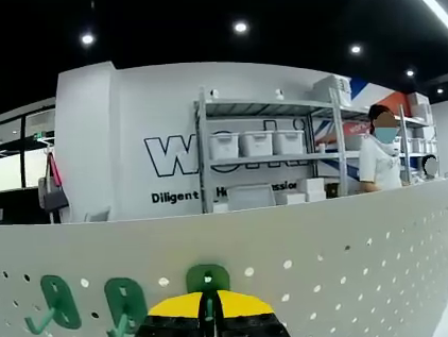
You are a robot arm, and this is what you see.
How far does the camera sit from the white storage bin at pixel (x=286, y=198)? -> Approximately 88.2 in.
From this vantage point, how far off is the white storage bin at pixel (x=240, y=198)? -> Approximately 81.6 in.
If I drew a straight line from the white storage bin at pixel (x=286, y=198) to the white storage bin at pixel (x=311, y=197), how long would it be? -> Approximately 11.3 in.
